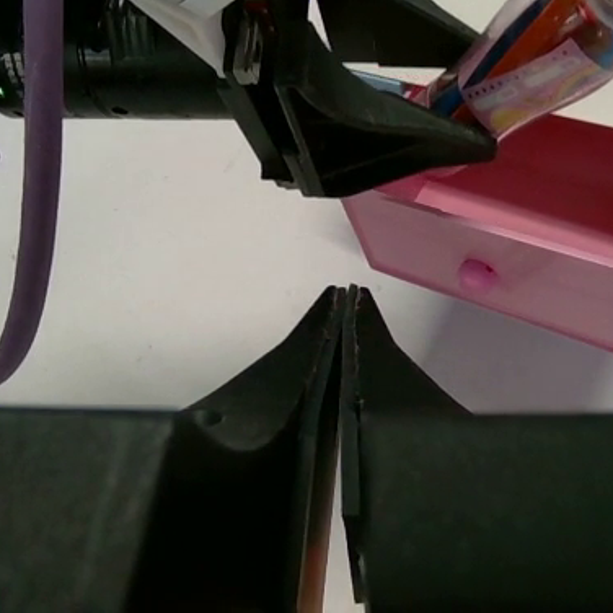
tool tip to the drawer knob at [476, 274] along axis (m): 0.100
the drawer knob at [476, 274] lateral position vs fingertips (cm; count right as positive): 5.6
